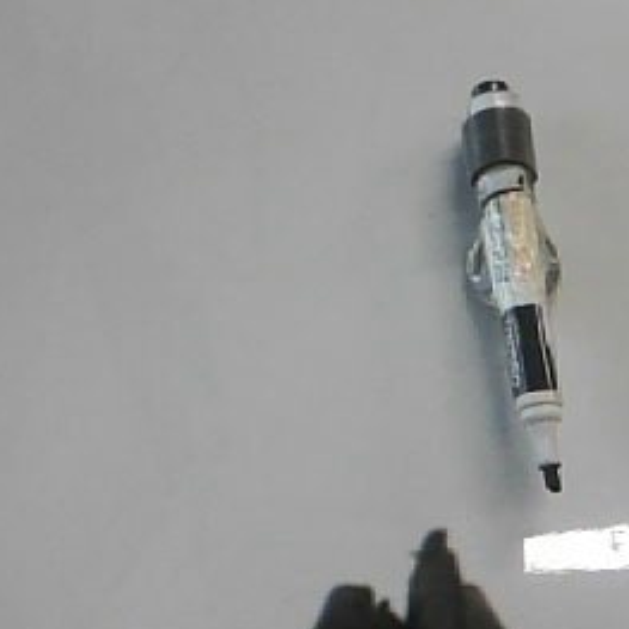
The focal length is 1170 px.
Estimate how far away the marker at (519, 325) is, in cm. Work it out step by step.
Real size ≈ 13.0 cm
Opposite edges: (489, 79), (538, 471)
Size in the image = sqrt((538 - 489)^2 + (471 - 79)^2) = 395 px
Depth = focal length * real size / size in the image = 1170 * 13.0 / 395 = 38.5 cm
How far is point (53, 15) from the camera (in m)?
0.426
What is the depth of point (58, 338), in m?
0.397
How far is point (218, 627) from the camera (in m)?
0.372
